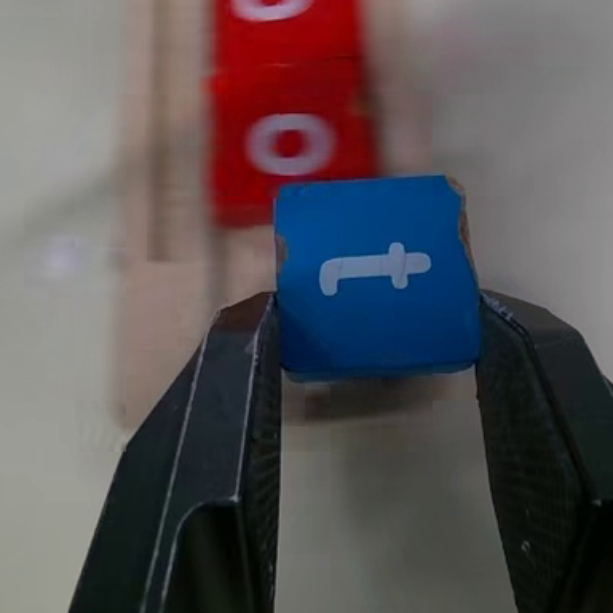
Operator: Looking at the picture, what's the actual width of the blue tile near x=379, y=292? Answer in cm.
Robot: Best guess: 2.9 cm.
Operator: In this picture, how far from the camera is the blue tile near x=379, y=292? Answer in cm.
Robot: Approximately 9.3 cm.
